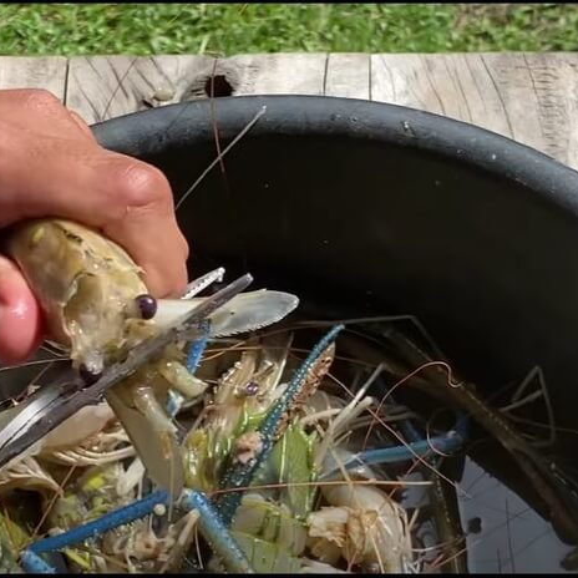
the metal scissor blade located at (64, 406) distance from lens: 65.5 cm
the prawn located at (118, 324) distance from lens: 62.5 cm
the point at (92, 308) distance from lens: 62.0 cm
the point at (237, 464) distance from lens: 78.5 cm
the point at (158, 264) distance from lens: 63.0 cm
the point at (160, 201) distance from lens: 61.6 cm
